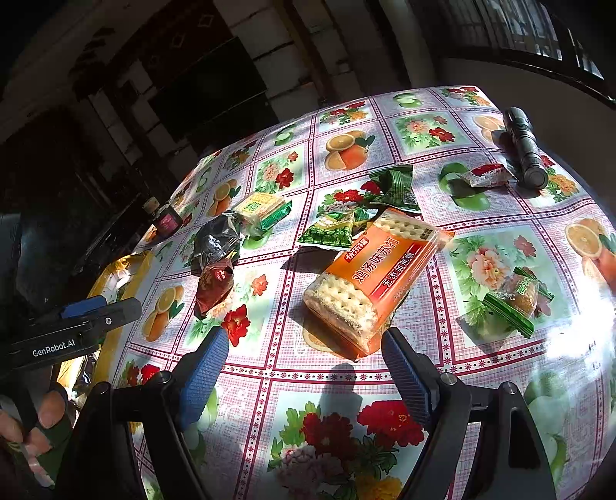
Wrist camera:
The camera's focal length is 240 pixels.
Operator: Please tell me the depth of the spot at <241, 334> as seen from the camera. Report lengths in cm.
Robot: 19.9cm
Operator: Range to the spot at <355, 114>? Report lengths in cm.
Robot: 36.0cm
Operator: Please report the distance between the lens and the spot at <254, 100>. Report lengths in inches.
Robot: 76.0in
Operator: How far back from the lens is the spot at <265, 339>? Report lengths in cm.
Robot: 18.5cm
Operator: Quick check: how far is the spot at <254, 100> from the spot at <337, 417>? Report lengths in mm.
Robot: 2583mm
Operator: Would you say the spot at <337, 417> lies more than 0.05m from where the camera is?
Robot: yes
